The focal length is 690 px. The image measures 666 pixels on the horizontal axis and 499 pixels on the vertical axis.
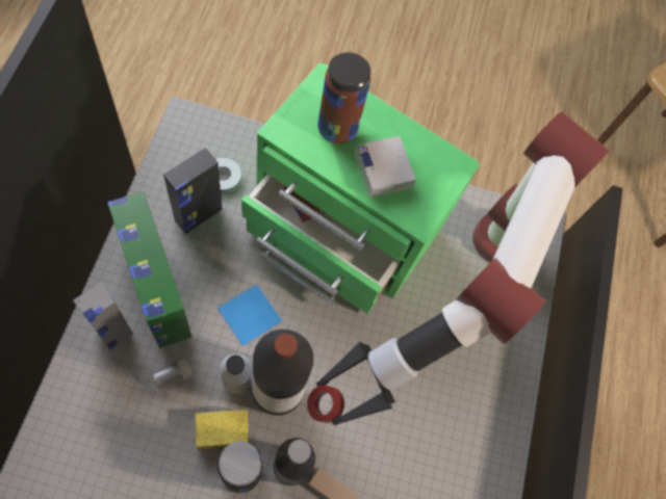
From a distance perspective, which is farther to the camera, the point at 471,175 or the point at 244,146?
the point at 244,146

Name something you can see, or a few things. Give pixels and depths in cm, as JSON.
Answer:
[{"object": "battery", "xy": [173, 373], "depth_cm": 116.9}, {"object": "box", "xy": [195, 190], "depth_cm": 118.5}, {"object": "block", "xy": [330, 487], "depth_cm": 113.8}, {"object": "bottle", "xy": [293, 461], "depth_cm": 94.6}]

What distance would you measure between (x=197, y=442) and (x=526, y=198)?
64.0 cm

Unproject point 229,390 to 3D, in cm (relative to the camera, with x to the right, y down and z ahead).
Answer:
(-17.6, 24.0, 118.2)

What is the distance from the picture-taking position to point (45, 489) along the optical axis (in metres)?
1.109

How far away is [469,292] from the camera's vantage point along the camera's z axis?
0.892m

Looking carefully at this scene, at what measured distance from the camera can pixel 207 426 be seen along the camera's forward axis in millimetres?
1134

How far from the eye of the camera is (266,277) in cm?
128.7

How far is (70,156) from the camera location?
138.1 cm

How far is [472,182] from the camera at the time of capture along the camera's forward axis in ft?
7.715

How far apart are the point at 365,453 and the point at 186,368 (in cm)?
33.7

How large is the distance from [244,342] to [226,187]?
302 mm

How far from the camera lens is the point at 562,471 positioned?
1.138 metres

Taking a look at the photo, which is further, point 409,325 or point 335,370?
point 409,325

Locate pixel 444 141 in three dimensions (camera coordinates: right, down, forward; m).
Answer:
(0.182, -0.175, 1.129)

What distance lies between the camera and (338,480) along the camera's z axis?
116.2cm

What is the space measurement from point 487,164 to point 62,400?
5.444ft

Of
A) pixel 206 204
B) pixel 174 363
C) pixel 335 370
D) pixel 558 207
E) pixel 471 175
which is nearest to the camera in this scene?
pixel 558 207
